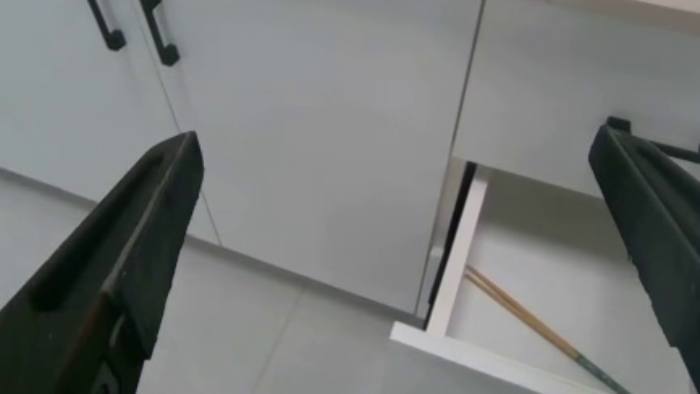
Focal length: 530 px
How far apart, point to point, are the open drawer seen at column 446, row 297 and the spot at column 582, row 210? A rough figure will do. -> 34 cm
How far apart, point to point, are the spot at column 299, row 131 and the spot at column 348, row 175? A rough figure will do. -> 9 cm
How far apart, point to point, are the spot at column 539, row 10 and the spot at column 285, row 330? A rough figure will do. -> 78 cm
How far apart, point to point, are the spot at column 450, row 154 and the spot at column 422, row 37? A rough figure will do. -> 16 cm
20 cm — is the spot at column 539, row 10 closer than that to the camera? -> no
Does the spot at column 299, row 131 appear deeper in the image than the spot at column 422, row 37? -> yes
